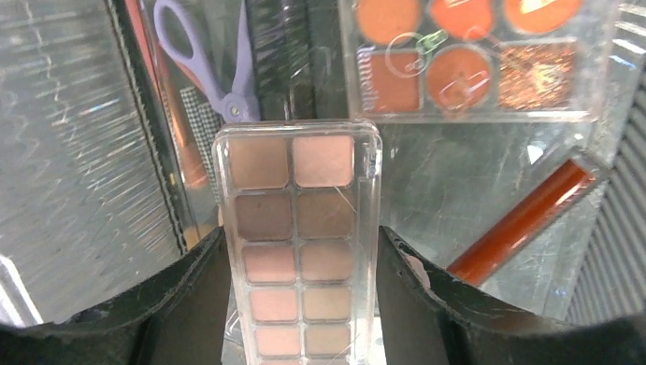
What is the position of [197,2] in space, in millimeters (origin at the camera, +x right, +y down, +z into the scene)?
(-60, -87, 191)

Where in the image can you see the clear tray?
(28, 144)

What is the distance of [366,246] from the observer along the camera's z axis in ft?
0.47

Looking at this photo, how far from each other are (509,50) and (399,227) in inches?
5.10

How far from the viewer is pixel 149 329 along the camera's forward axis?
0.06 meters

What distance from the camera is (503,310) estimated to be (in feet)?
0.24

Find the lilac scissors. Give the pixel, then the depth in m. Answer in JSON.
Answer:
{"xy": [202, 62], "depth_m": 0.201}

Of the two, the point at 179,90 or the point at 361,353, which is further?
the point at 179,90

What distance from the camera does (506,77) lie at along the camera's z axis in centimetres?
11.6

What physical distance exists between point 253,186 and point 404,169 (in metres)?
0.10

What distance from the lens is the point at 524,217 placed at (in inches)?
5.28

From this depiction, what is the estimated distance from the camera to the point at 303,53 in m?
0.20

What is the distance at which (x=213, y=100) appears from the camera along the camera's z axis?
0.21 meters

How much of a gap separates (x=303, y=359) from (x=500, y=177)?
12.1cm

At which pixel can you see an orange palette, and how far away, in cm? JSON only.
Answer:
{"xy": [467, 41], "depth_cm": 11.5}

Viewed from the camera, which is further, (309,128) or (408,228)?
(408,228)

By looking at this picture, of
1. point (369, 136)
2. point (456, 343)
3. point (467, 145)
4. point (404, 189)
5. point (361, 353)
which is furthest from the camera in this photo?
point (404, 189)

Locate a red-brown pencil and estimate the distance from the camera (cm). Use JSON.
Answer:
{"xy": [523, 223], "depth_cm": 13.4}

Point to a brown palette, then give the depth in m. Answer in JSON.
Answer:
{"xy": [299, 190], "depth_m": 0.129}

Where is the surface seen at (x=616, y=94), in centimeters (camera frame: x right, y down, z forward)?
(11.0, -3.3, 15.5)

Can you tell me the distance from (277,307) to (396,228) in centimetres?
9.8

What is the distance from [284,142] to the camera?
0.413 ft
